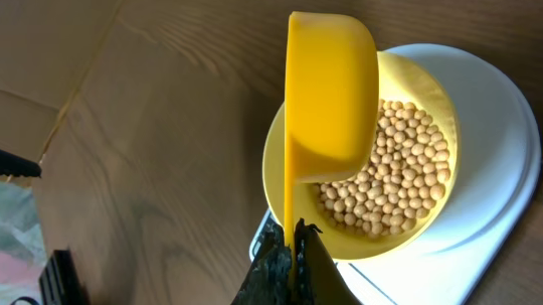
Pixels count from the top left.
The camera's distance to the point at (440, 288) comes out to 19 cm.
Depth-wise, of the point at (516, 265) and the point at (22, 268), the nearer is the point at (516, 265).
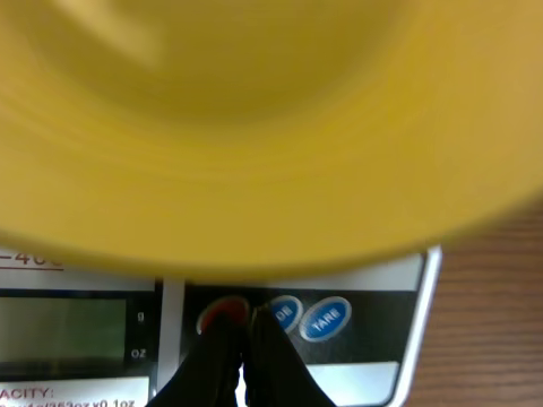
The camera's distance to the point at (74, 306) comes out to 8 cm.
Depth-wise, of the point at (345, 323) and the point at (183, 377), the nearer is the point at (183, 377).
